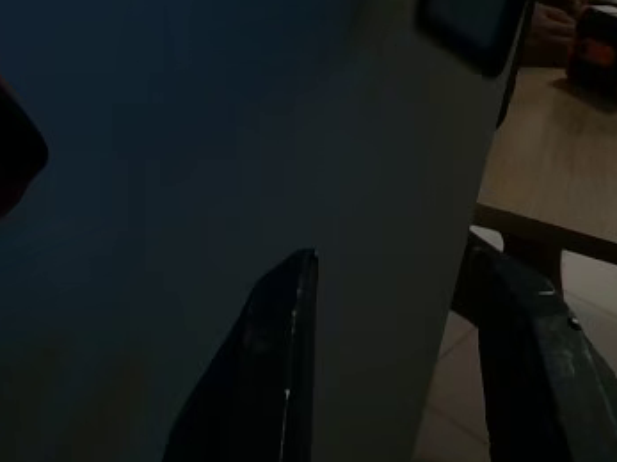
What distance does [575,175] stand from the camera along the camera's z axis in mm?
648

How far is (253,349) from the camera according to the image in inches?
3.31

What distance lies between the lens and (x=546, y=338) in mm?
81

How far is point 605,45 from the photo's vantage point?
2.529 ft

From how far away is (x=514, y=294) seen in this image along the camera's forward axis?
9.0 centimetres

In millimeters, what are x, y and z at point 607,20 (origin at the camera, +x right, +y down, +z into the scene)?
(332, -233, 763)

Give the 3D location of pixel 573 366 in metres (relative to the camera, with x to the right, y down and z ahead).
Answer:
(0.029, 0.015, 0.077)

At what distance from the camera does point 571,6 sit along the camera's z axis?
80.1 centimetres

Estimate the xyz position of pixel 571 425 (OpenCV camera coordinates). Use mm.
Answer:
(26, 19, 70)

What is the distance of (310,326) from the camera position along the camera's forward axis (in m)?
0.092

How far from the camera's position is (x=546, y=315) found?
0.277 feet

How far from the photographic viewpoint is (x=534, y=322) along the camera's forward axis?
3.32 inches
